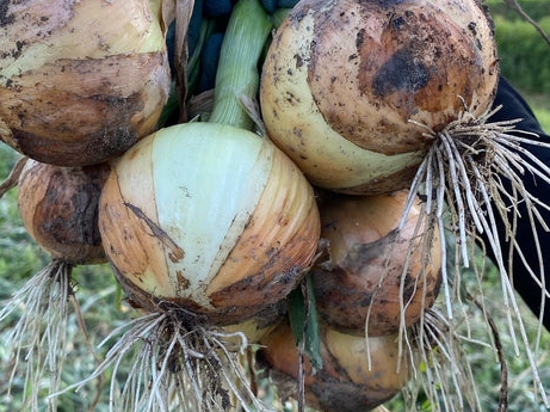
(1) What's the white onion @ (208,221)'s width, in centimeters?
Solution: 9.4 cm
(2) Distance of the white onion @ (208,221) relative to the onion @ (375,74), in centimeters?
Solution: 9.2 cm
(3) The onion with dark spot @ (339,371) and the onion neck @ (240,61): distance, in centimeters?
Solution: 17.7 cm
